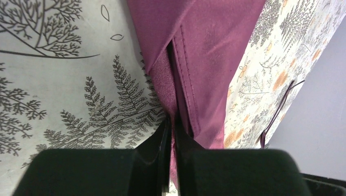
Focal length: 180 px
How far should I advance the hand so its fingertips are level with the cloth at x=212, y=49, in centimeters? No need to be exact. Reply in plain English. For the fingertips to be even with the cloth at x=212, y=49, the arm must advance 4 centimeters.
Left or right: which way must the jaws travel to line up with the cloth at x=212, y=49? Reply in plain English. In the photo, the cloth at x=212, y=49 is found to the right of the gripper.
